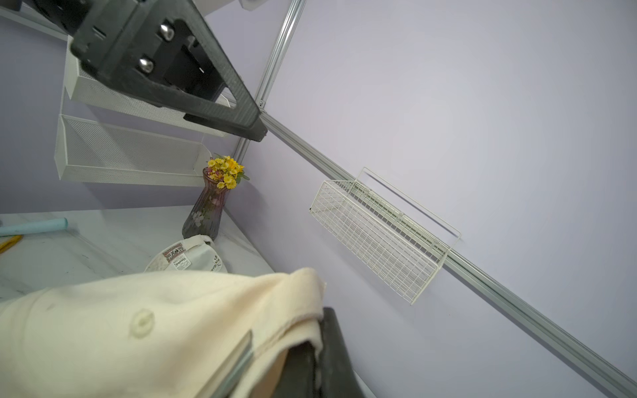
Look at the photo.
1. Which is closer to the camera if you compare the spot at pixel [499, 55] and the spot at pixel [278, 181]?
The spot at pixel [499, 55].
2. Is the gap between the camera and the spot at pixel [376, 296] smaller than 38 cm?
No.
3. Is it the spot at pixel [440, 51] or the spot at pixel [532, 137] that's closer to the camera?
The spot at pixel [532, 137].
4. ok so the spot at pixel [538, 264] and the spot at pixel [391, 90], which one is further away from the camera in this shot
The spot at pixel [391, 90].
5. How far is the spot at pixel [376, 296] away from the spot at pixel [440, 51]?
57.2 cm.
